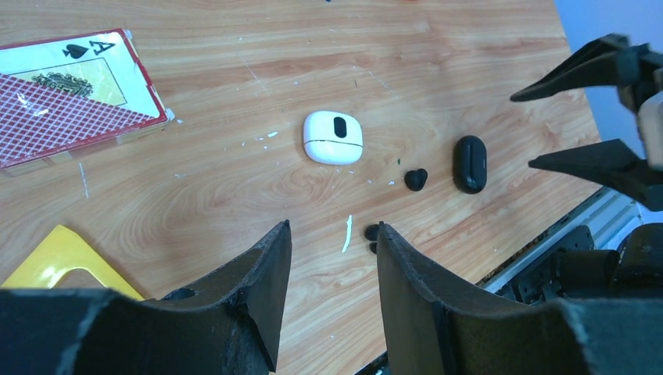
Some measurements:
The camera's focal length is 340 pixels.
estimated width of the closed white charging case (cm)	5.2
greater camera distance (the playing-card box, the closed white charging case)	closed white charging case
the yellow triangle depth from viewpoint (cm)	18.5
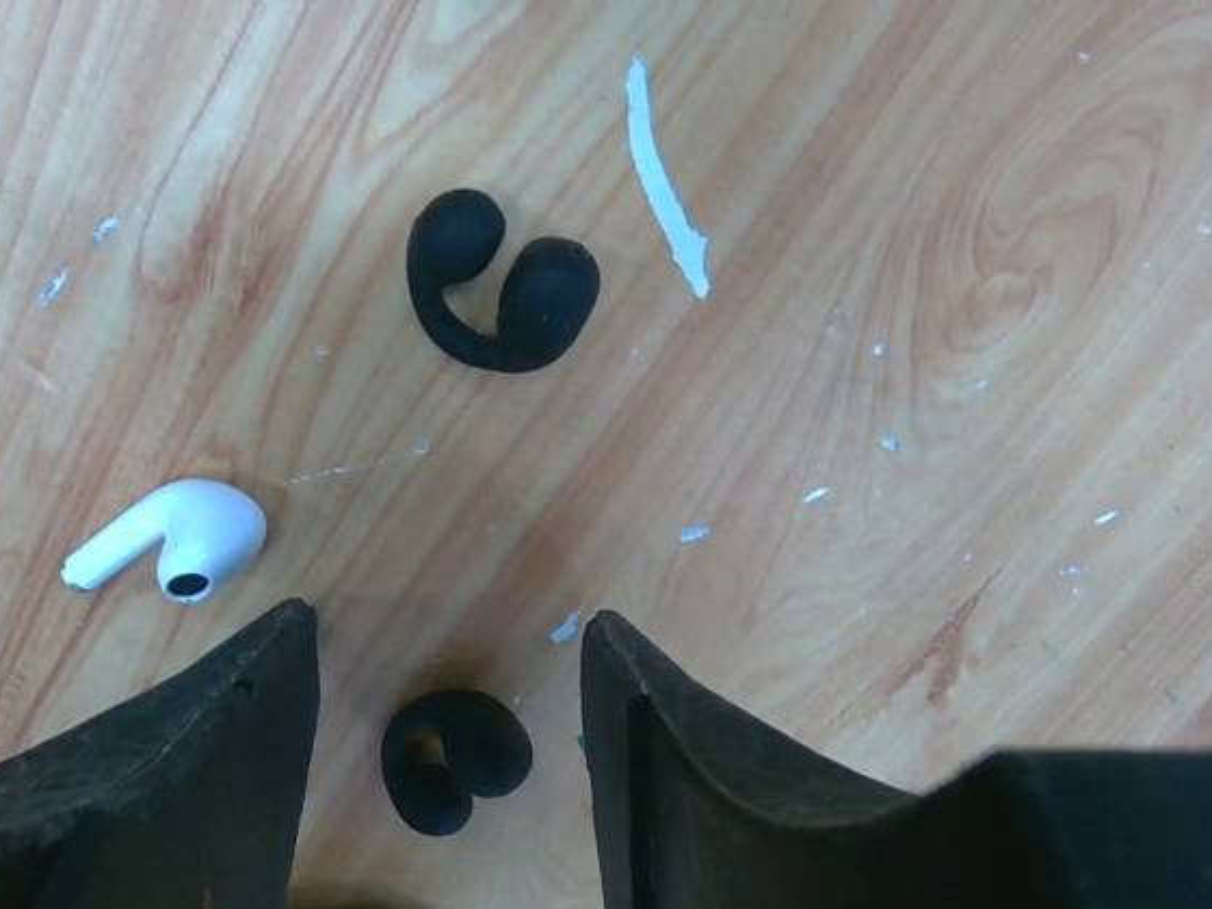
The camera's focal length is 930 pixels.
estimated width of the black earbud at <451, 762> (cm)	2.6
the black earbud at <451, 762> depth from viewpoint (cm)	15.5
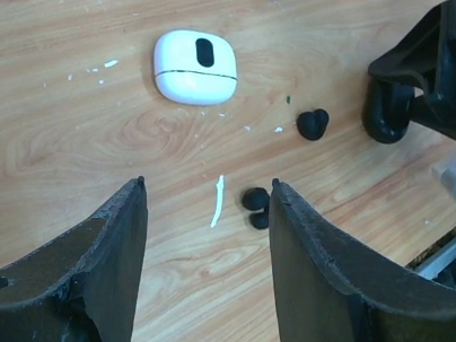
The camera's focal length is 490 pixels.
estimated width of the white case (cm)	5.2
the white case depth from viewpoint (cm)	29.0
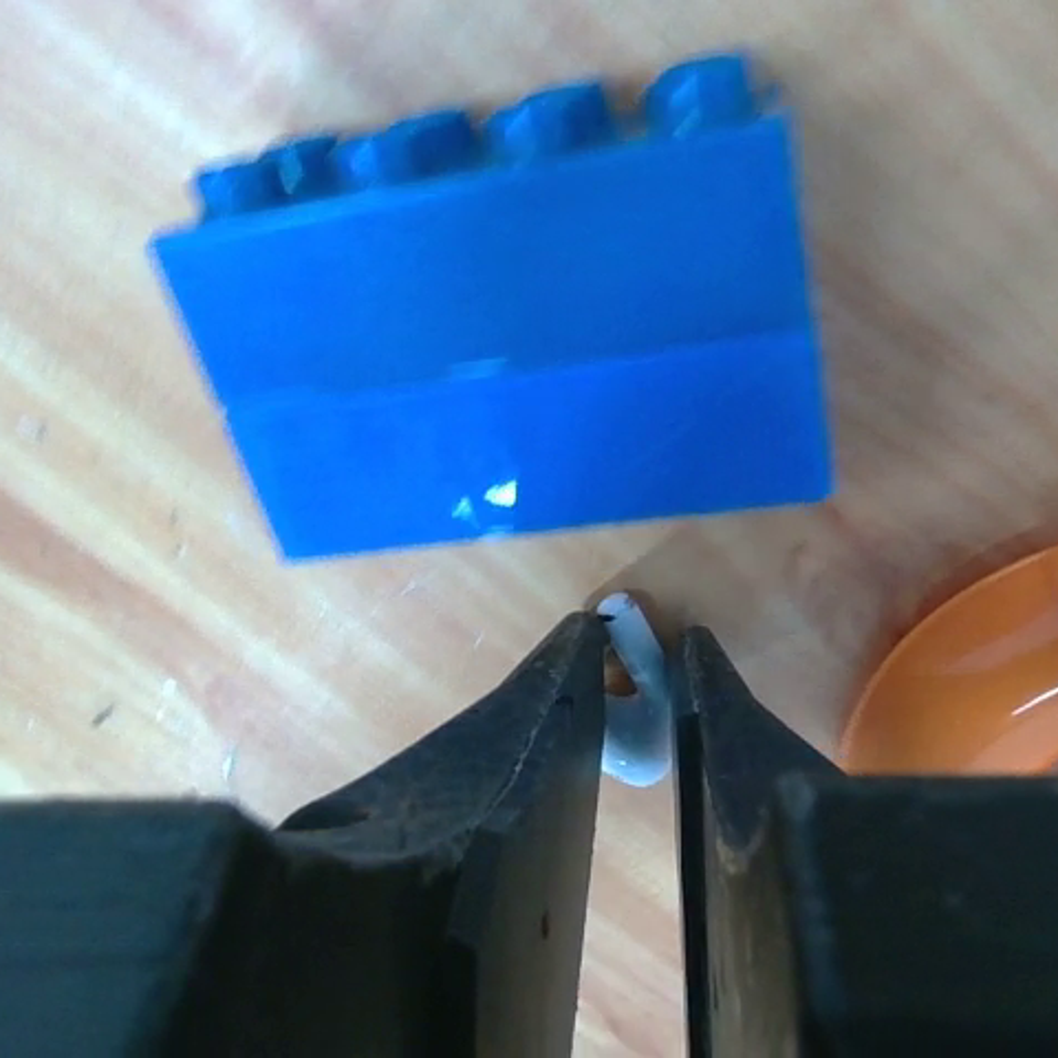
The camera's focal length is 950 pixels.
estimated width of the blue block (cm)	6.3
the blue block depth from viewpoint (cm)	9.4
